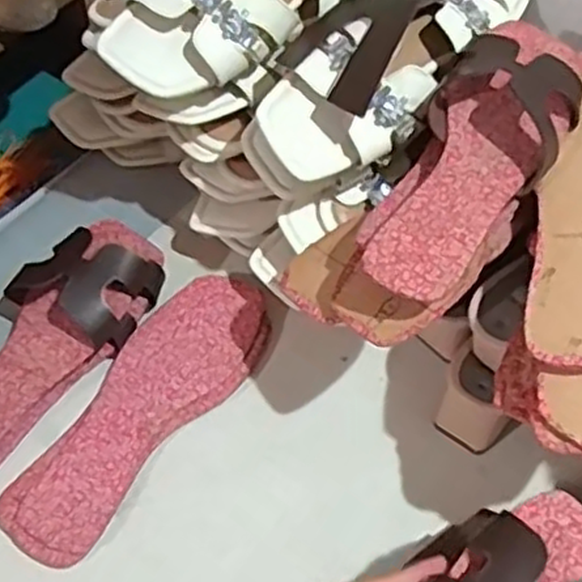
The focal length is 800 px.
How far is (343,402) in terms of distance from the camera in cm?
61.8

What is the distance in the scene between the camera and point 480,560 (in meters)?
0.41

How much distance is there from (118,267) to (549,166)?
12.82 inches

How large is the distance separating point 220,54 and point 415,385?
0.29 m

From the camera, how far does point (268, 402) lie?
0.61 m

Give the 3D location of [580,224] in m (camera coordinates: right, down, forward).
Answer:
(0.175, -0.041, 0.481)

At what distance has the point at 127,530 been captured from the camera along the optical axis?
1.838 ft

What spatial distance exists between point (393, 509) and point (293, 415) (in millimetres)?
101

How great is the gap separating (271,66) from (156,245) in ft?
0.64

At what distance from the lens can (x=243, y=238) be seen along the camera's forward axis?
64.1 cm

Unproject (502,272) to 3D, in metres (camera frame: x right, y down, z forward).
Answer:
(0.140, -0.012, 0.525)

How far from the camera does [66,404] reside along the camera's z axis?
61.8 centimetres

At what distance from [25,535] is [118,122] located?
0.34 m

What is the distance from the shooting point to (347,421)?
2.004 ft

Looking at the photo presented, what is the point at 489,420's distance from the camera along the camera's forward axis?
1.913 feet

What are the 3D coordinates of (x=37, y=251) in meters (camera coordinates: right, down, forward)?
(-0.219, -0.034, 0.695)

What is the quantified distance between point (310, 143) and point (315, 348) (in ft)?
0.59

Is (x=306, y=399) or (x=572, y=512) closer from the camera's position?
(x=572, y=512)

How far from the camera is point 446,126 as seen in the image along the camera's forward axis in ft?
1.72
